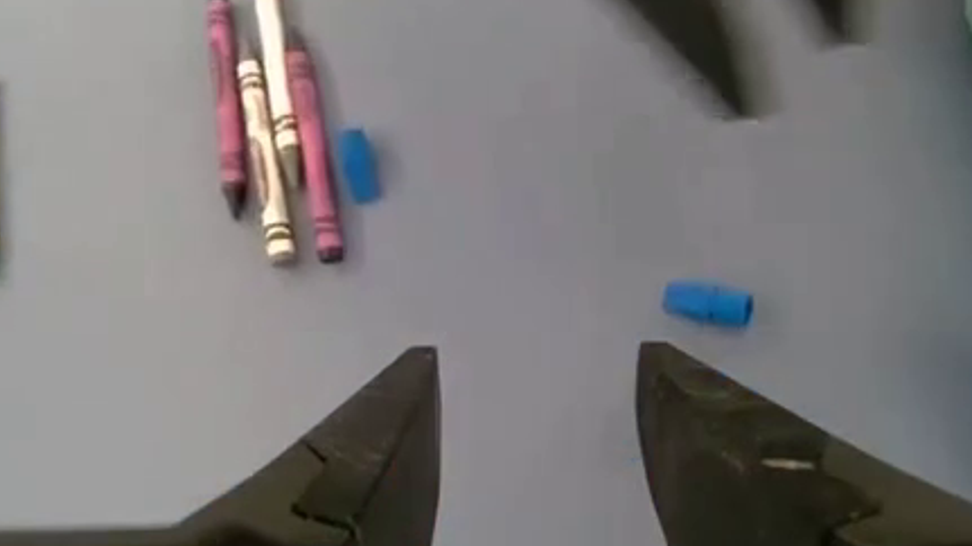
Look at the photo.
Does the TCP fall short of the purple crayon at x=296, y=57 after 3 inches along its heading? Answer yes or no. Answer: yes
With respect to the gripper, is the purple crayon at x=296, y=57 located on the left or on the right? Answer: left
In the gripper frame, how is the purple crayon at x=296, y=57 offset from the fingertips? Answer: 2.8 inches left; 1.3 inches up; 7.0 inches forward
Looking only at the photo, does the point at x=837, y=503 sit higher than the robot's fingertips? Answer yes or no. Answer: no
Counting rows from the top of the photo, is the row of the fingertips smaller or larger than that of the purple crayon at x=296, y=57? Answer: larger
